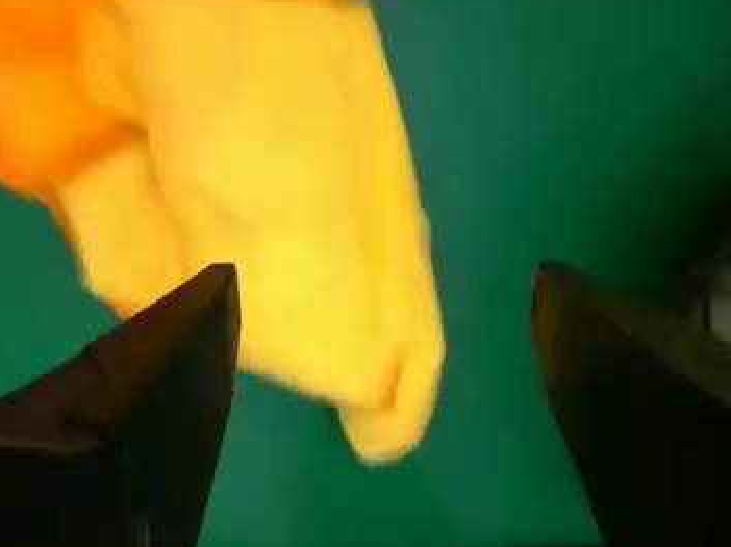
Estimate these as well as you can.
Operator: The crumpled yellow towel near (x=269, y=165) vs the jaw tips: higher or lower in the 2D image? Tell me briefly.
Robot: In the 2D image, the crumpled yellow towel near (x=269, y=165) appears higher than the jaw tips.
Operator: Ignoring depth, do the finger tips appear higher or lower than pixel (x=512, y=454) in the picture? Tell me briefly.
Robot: The finger tips are higher in the picture.
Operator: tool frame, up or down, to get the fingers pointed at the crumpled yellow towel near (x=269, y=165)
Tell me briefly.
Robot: Move down.
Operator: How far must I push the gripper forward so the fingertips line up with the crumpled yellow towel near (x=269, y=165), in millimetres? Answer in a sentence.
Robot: In the pointing direction, the distance still to close between the jaws and the crumpled yellow towel near (x=269, y=165) is 147 millimetres.
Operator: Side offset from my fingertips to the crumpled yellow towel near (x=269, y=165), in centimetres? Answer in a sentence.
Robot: The off-center distance of the crumpled yellow towel near (x=269, y=165) from the gripper centerline is 3.3 centimetres left.
